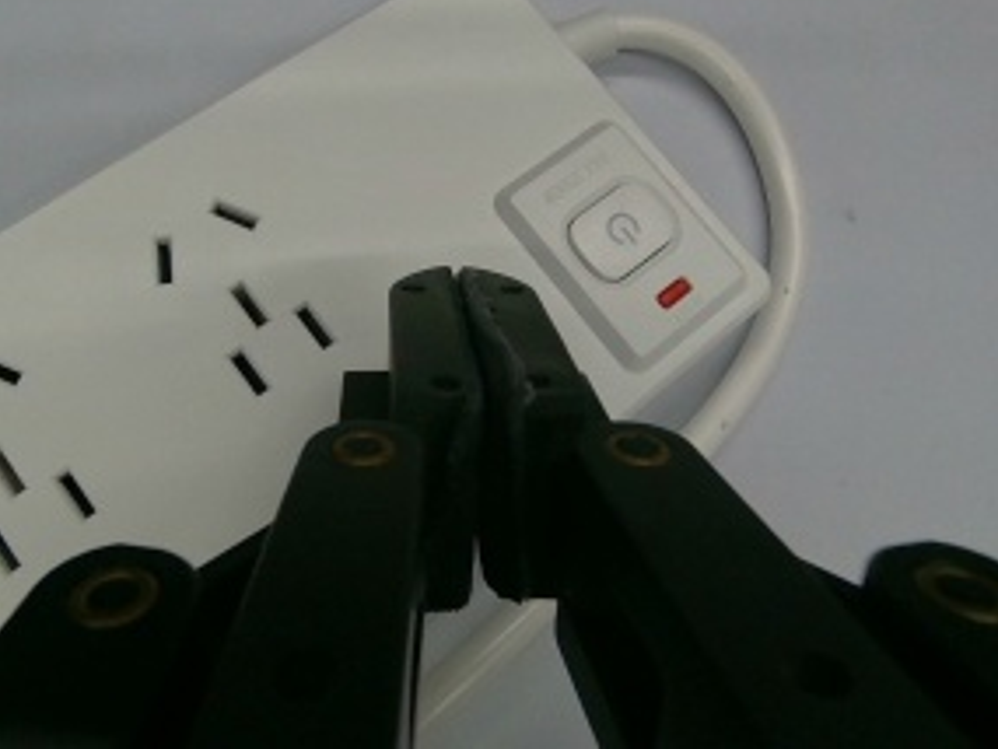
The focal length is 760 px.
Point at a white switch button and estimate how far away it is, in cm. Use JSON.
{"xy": [621, 232], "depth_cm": 12.7}
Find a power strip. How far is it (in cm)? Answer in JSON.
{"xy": [75, 400], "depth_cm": 11.6}
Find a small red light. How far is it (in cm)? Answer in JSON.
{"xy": [677, 288], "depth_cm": 12.7}
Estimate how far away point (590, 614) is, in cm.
7.3
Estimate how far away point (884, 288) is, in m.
0.159
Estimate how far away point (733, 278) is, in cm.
12.8
